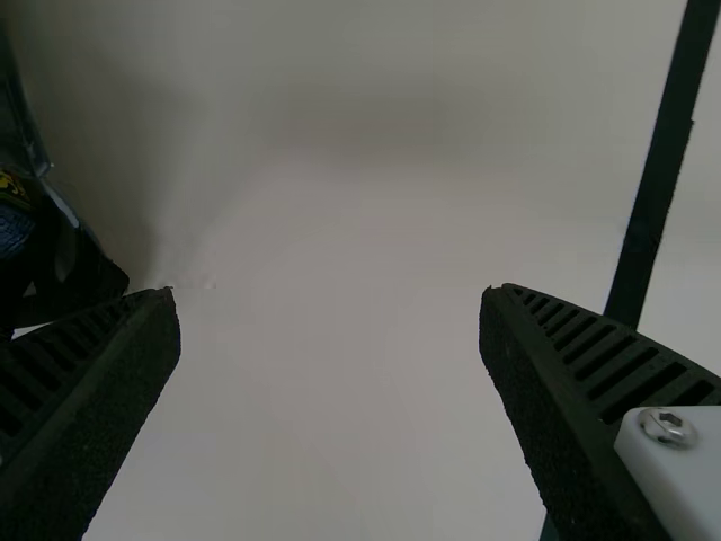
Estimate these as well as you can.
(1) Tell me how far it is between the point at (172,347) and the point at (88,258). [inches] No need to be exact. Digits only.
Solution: 8
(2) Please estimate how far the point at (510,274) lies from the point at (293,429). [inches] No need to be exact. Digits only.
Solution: 6
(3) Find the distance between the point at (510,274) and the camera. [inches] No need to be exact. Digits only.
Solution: 10
